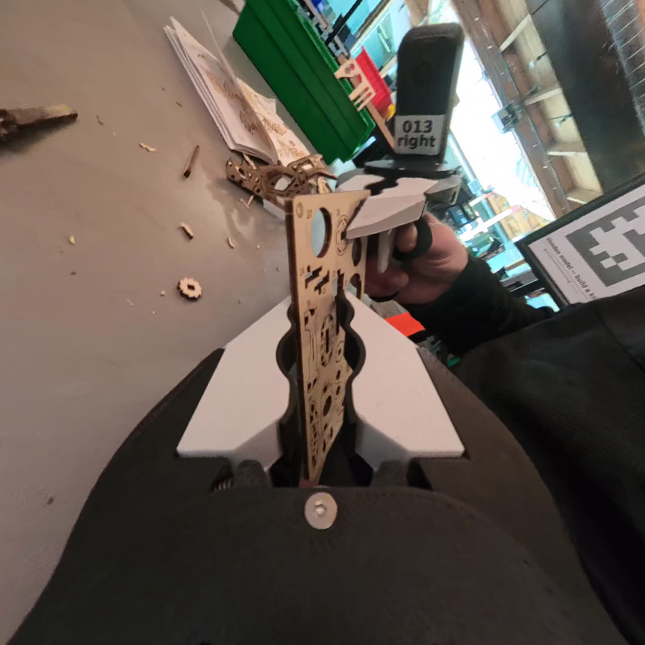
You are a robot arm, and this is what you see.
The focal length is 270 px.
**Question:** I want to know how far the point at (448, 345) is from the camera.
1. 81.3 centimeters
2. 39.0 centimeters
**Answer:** 2

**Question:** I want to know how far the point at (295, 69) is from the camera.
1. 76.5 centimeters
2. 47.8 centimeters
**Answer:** 2

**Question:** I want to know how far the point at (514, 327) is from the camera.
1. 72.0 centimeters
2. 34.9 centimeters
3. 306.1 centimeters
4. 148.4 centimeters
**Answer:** 2

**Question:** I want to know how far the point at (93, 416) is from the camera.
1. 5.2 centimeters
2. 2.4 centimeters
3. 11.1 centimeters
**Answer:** 3

